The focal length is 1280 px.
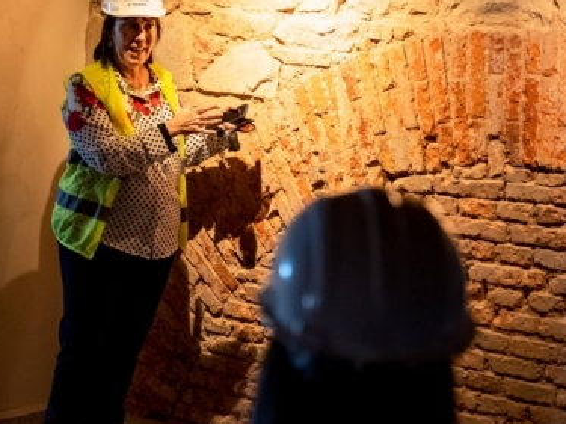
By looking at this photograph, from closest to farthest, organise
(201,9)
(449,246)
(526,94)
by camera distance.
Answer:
(449,246), (526,94), (201,9)

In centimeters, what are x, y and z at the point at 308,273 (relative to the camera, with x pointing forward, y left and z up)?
(167, -3, -8)

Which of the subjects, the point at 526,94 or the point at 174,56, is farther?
the point at 174,56

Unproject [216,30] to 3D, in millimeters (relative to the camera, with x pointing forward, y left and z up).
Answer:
(5035, 262, 716)

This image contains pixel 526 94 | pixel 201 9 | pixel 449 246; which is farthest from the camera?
pixel 201 9

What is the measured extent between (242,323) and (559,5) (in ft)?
5.81

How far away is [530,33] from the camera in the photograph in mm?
4280

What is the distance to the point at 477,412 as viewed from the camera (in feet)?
14.7

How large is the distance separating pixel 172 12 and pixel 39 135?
743 millimetres

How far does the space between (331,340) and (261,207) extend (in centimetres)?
335

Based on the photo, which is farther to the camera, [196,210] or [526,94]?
[196,210]

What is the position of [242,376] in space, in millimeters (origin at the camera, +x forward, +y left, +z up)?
(5074, 161, -651)

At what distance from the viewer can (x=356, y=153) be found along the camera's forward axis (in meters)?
4.68

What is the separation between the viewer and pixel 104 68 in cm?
460

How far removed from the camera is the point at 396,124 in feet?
15.0

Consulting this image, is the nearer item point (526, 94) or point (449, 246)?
point (449, 246)

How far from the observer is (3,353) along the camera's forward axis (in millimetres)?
5240

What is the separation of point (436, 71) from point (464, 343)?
2933mm

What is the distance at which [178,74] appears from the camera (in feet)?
16.9

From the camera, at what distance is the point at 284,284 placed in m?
1.72

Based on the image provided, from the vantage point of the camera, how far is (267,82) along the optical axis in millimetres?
4909

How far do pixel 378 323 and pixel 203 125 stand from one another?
3.10m

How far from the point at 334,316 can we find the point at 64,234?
3.08 metres
